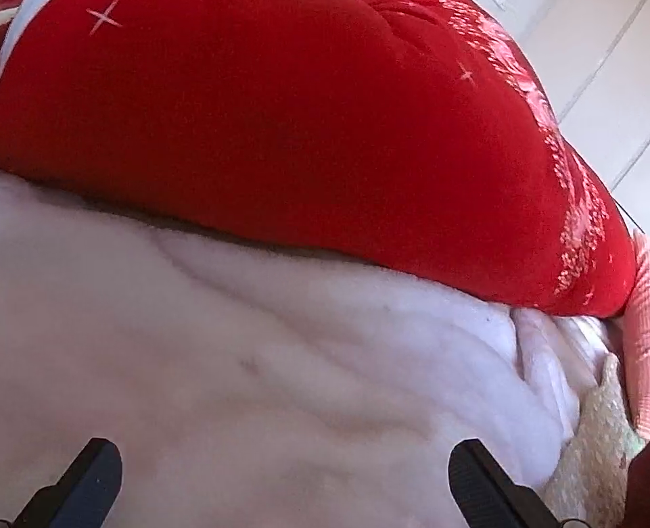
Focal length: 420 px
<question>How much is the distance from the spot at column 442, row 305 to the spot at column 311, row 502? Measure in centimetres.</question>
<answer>My estimate is 18.6 cm.</answer>
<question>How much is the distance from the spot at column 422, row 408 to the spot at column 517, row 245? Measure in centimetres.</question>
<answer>My estimate is 15.1 cm.</answer>
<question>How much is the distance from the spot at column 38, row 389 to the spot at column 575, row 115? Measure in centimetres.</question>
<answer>My estimate is 225.2 cm.</answer>
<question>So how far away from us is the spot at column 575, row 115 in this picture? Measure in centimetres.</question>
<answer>Approximately 171.7 cm.</answer>
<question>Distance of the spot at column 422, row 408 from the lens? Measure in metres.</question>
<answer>The depth is 0.216 m.</answer>
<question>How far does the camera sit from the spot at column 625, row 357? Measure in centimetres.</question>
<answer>Maybe 51.5 cm.</answer>
